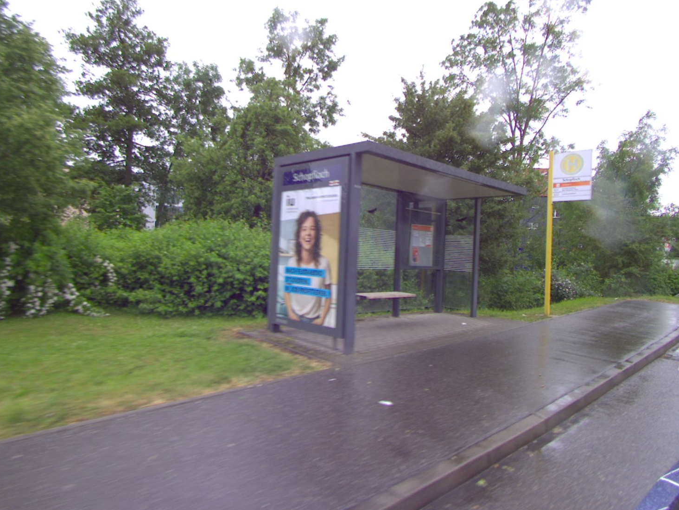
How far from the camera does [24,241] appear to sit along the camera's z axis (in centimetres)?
879

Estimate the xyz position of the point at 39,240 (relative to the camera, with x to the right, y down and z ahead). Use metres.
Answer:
(-6.14, -0.29, 9.00)

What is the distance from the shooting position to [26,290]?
9051 millimetres

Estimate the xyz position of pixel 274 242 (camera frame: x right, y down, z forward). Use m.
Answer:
(-0.97, -0.18, 6.71)

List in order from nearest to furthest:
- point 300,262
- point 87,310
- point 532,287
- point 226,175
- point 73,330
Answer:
point 300,262, point 73,330, point 87,310, point 532,287, point 226,175

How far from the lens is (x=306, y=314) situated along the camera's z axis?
242 inches

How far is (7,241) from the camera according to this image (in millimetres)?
8880

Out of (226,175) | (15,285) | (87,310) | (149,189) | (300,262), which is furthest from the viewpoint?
(149,189)

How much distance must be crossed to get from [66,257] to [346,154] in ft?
24.1

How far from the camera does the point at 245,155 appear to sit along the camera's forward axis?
61.5ft

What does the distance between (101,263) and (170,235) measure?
5.62ft

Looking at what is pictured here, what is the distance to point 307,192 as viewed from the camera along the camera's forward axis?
621cm

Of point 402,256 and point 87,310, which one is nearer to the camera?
point 402,256

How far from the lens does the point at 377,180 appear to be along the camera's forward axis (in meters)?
7.77

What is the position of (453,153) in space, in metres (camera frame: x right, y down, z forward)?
(3.74, -3.21, 15.50)

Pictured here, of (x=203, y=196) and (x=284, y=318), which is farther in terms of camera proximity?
(x=203, y=196)

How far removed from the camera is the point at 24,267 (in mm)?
8776

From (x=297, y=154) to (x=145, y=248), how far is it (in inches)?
230

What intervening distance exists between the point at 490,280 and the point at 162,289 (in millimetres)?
11167

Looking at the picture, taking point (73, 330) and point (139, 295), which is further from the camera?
point (139, 295)

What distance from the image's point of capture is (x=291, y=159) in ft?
21.1

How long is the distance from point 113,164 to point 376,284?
21.8m

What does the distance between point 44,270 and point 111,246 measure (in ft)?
9.07
